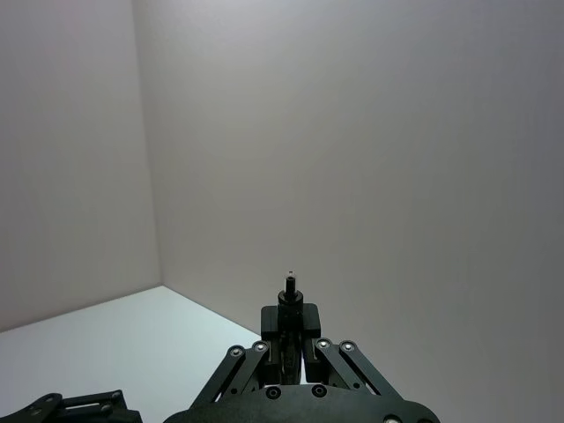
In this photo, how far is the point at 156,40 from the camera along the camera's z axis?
775 mm

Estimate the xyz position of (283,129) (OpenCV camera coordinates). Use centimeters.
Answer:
(0.5, -13.6, 57.1)

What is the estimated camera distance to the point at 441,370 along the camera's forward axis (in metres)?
0.455

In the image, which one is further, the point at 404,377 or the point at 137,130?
the point at 137,130

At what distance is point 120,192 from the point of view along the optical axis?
2.797 feet

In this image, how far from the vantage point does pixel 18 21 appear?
652 millimetres

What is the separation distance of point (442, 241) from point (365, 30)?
0.928ft

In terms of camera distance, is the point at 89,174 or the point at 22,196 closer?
the point at 22,196

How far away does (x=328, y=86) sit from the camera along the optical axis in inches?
19.57

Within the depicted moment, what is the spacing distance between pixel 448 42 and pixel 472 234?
216 mm

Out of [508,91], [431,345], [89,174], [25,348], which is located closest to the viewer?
[508,91]

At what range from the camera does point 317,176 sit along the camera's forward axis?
544 millimetres

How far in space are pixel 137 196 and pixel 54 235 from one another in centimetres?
20.3

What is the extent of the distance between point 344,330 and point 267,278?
0.180 meters

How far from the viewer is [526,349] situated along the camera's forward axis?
37.9 centimetres

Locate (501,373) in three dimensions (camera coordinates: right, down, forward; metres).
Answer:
(0.259, 0.188, 0.401)

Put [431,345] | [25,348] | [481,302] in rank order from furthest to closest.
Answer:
[25,348] > [431,345] > [481,302]

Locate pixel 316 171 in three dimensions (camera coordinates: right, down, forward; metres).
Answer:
(0.057, -0.063, 0.544)

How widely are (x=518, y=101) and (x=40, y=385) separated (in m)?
0.802

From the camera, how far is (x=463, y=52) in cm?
36.9

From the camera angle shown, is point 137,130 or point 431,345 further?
point 137,130

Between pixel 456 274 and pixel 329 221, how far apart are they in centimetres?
19.7

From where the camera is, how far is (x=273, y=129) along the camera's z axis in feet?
1.923
